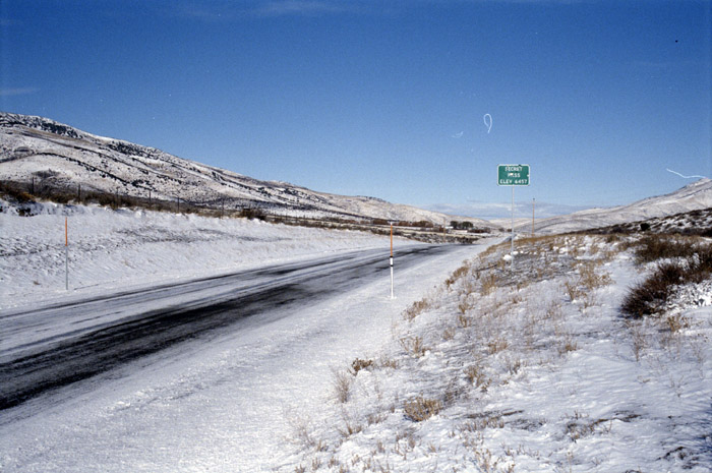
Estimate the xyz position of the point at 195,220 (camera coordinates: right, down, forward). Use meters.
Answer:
(-11.31, -1.15, 29.11)

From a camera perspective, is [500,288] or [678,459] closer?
[678,459]

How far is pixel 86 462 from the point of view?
145 inches

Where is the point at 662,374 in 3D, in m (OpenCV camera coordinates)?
(2.97, 1.34, 3.99)

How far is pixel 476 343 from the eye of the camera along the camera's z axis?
6.23m

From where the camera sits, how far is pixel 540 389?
424 centimetres

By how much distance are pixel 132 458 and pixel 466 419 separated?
308 centimetres

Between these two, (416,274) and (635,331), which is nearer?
(635,331)

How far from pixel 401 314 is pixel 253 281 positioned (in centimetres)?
710

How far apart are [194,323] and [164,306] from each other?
2.17 metres

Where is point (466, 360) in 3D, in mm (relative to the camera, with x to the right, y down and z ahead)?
(1487, 1672, 5555)

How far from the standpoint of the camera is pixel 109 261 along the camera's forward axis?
690 inches

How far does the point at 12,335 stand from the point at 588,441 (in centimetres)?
928

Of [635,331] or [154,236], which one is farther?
[154,236]

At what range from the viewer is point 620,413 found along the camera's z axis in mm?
3410

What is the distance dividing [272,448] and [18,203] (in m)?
22.4

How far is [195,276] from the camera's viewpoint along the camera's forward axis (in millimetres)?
16312

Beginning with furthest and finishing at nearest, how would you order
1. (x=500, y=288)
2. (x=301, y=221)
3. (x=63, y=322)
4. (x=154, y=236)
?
(x=301, y=221) → (x=154, y=236) → (x=500, y=288) → (x=63, y=322)

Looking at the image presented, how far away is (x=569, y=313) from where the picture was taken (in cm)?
708

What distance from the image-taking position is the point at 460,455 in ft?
10.7

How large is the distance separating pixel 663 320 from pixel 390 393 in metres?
3.85

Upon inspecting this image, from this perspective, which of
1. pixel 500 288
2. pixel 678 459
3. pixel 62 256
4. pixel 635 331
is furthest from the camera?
pixel 62 256

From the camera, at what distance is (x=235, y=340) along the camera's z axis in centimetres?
762
